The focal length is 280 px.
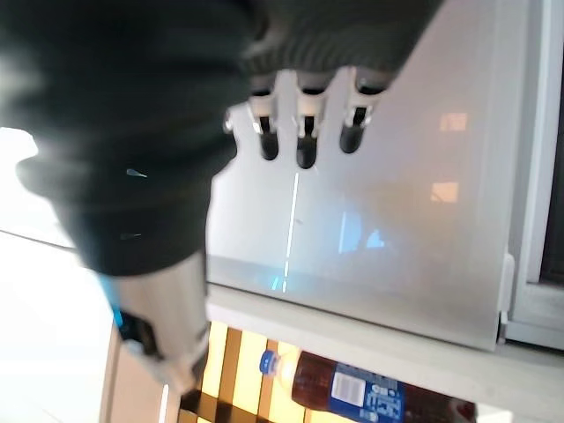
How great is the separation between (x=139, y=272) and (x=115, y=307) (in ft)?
0.06

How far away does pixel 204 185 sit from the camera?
0.237ft

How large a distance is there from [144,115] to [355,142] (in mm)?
173

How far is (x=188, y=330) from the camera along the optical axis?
0.10 metres

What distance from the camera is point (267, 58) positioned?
0.240 feet

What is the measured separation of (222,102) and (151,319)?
6.8cm

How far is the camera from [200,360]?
11.0cm

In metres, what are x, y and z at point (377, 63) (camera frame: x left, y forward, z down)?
(-0.033, 0.084, -0.048)

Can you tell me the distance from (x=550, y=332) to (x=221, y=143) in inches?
15.26

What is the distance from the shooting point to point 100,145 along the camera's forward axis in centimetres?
5.6

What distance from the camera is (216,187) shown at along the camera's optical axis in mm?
398

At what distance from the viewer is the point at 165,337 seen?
0.09 m

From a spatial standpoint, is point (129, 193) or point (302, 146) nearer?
point (129, 193)

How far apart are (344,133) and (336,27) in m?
0.13

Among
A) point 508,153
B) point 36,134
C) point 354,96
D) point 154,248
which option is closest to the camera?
point 36,134

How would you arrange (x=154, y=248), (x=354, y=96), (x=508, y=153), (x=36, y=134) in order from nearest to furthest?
(x=36, y=134) < (x=154, y=248) < (x=354, y=96) < (x=508, y=153)

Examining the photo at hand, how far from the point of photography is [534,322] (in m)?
0.29

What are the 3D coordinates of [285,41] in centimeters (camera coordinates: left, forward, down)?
(-0.4, 6.9, -4.5)

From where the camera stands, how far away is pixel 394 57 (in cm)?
8.1

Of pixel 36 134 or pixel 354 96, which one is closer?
pixel 36 134

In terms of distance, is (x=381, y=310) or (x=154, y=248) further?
(x=381, y=310)

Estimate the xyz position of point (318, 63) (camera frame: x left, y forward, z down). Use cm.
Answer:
(-1.4, 7.9, -4.6)

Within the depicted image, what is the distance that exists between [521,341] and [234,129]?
0.42 meters
